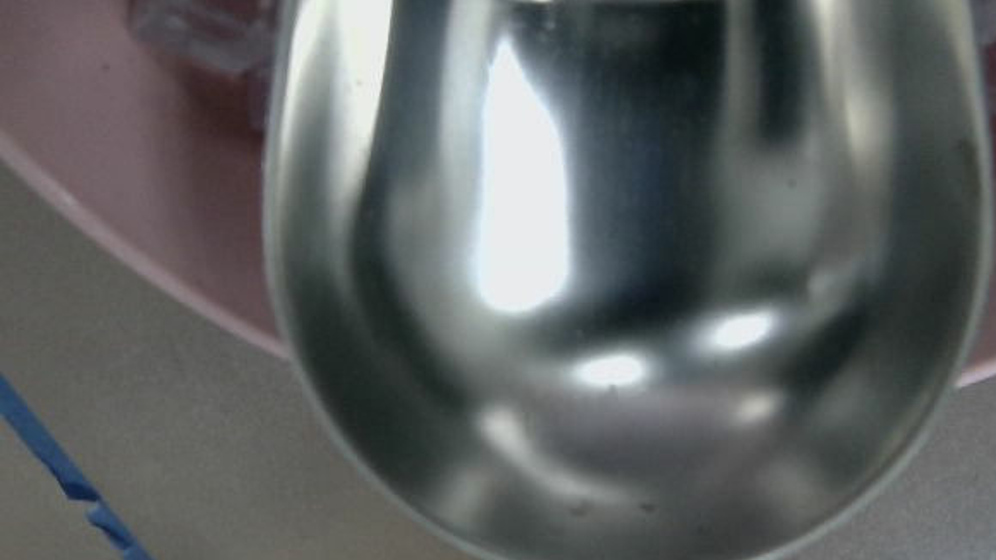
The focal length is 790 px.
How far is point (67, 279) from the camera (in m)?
0.223
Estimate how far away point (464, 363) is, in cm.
11.7
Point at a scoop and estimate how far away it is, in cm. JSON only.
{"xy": [631, 201], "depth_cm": 11.9}
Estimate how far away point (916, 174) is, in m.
0.116
